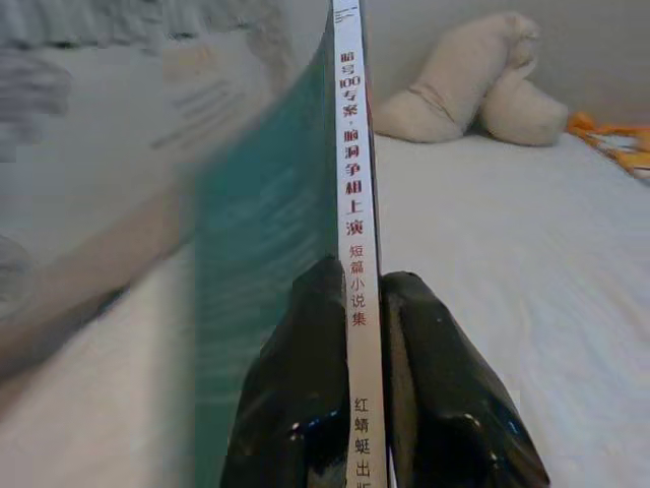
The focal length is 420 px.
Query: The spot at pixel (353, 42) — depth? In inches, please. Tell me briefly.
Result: Somewhere near 4.7 inches.
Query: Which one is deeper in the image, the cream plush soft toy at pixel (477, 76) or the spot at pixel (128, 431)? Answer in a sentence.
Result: I think the cream plush soft toy at pixel (477, 76).
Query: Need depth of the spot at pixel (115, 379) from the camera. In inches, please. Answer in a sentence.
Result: That's 14.4 inches.
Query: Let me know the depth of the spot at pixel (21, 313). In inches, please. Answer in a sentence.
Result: The camera is 14.1 inches from the spot at pixel (21, 313).
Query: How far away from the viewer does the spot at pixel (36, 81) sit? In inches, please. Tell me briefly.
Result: Approximately 15.5 inches.
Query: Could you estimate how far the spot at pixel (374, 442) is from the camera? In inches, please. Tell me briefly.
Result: 3.1 inches.
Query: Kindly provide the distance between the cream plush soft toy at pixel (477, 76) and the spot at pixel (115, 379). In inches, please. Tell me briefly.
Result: Roughly 37.8 inches.
